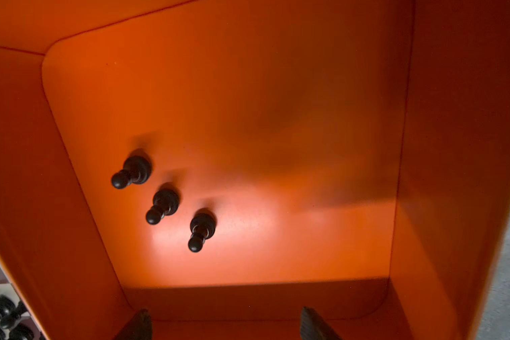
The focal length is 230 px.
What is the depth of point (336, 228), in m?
0.132
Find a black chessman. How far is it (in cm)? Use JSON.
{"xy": [22, 335], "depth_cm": 18.2}
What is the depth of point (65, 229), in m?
0.131
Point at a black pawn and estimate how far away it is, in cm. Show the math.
Location: (136, 172)
Endpoints: (123, 167), (142, 183)
Span in pixels = √((142 - 123)² + (183 - 167)²) = 25 px
Real span ≈ 1.3 cm
Distance = focal length · real span / span in pixels = 230 · 1.3 / 25 = 12.0 cm
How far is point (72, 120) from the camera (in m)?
0.130
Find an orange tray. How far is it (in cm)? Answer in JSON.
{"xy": [335, 118], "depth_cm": 11.1}
